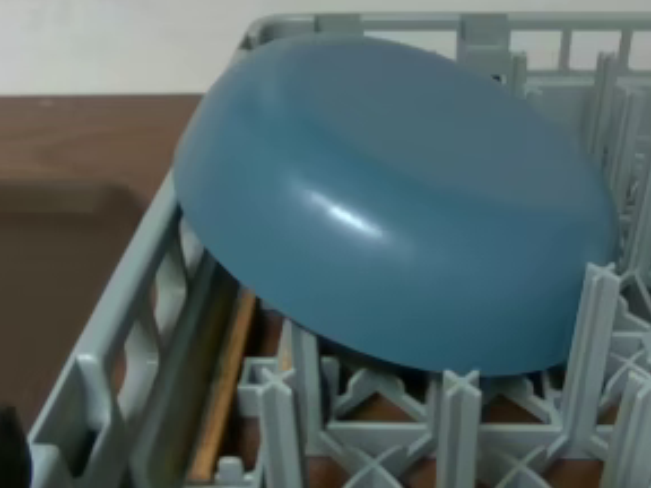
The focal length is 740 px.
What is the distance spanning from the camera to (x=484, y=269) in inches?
9.82

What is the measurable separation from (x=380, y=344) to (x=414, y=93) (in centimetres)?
11.5

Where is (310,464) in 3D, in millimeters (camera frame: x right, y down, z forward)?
(-5, 85, 291)

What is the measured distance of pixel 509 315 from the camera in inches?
9.93

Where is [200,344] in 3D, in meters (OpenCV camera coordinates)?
(-0.049, 0.039, 0.296)

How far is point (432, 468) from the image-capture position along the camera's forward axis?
11.13 inches

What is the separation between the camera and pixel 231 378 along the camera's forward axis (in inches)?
12.17

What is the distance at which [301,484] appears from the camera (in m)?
0.234

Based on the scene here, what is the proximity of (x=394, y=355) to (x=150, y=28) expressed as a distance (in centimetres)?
46.0

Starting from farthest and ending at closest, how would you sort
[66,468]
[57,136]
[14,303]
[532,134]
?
[57,136] > [14,303] > [532,134] > [66,468]

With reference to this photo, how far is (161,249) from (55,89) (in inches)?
17.59

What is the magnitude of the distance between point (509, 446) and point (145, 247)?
0.156 metres

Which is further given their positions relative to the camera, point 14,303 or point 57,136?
point 57,136

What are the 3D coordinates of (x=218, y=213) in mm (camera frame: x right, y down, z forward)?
(-39, -11, 270)

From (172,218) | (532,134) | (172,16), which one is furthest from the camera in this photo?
(172,16)

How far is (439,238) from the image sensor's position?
0.817 feet

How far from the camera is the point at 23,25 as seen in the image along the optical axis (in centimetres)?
61.9

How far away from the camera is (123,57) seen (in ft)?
2.075

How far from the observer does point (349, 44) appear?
0.332 m

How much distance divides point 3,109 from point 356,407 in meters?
0.434

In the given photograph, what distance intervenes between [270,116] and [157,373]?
10.0cm

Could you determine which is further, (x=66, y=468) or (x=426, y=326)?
(x=426, y=326)

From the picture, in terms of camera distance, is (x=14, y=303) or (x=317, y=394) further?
(x=14, y=303)
